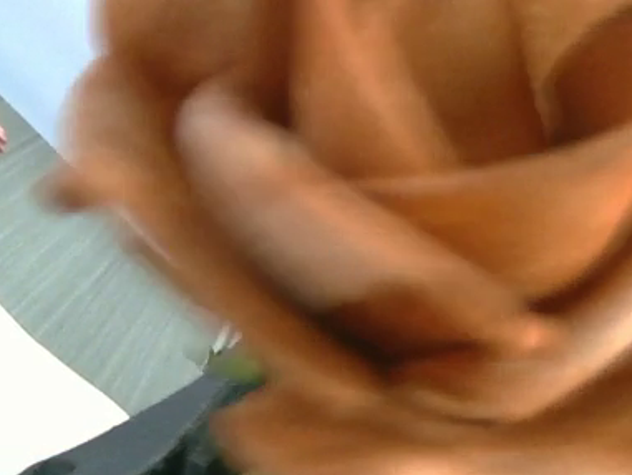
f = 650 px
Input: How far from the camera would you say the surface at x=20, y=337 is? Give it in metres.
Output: 0.594 metres.
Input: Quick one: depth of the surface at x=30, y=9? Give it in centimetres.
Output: 74.0 centimetres.
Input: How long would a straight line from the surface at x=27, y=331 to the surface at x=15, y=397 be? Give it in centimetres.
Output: 6.7 centimetres.
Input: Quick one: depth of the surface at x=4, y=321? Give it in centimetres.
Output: 59.1 centimetres.
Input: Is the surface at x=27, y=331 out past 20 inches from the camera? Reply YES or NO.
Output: YES.
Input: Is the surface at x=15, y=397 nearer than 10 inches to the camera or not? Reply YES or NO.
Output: NO.
